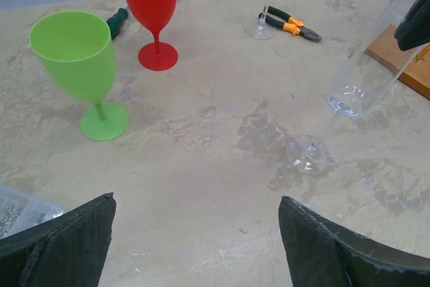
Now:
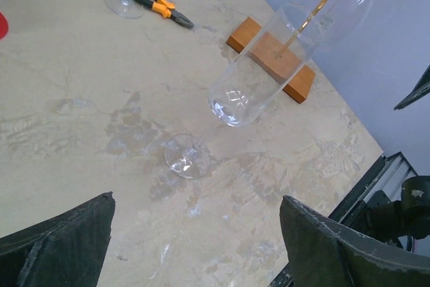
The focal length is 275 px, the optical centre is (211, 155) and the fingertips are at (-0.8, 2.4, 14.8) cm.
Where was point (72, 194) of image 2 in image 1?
[211, 176]
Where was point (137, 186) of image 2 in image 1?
[259, 176]
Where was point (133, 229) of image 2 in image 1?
[253, 210]
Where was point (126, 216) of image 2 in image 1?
[249, 199]
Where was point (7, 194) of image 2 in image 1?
[170, 171]
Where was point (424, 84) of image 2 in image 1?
out of view
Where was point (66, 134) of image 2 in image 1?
[209, 132]
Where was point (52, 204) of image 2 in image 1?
[196, 181]
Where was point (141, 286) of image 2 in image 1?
[255, 256]
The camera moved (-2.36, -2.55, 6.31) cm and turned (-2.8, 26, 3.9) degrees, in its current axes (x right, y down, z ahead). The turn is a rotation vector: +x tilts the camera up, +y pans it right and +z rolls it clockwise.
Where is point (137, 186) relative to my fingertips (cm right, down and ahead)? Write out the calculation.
Same point in image 1: (259, 176)
Lens distortion: small
Without the rotation = (259, 176) rotated by (2.8, -26, -3.9) degrees = (133, 164)
Parallax in y = 164 - 186 = -22 px
Pixels from centre = 164 - 155 = 9 px
Depth = (focal length * move down - pixels from centre * move ahead) / parallax = (275 * (-2.55) - 9 * 6.31) / (-22) = (-701.25 - 56.79) / (-22) = -758.04 / (-22) = 34.5 cm
Right of the camera = (x - centre x) * depth / focal length = (137 - 211) * 34.5 / 275 = -9.3 cm
Down from the camera = (y - centre y) * depth / focal length = (186 - 155) * 34.5 / 275 = 3.9 cm
From the fingertips = (right, down, depth) - fingertips = (-9.3, 3.9, 34.5) - (-0.8, 2.4, 14.8) = (-8.5, 1.5, 19.7) cm
If I closed now, would that point be between the fingertips? no
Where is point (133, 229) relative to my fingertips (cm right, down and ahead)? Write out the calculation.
Same point in image 1: (253, 210)
Lens distortion: small
Without the rotation = (253, 210) rotated by (2.8, -26, -3.9) degrees = (129, 199)
Parallax in y = 199 - 229 = -30 px
Pixels from centre = 199 - 155 = 44 px
Depth = (focal length * move down - pixels from centre * move ahead) / parallax = (275 * (-2.55) - 44 * 6.31) / (-30) = (-701.25 - 277.64) / (-30) = -978.89 / (-30) = 32.6 cm
Right of the camera ≈ -9.4 cm
Down from the camera ≈ 8.7 cm
From the fingertips = (right, down, depth) - fingertips = (-9.4, 8.7, 32.6) - (-0.8, 2.4, 14.8) = (-8.6, 6.3, 17.8) cm
If I closed now, would that point be between the fingertips? no
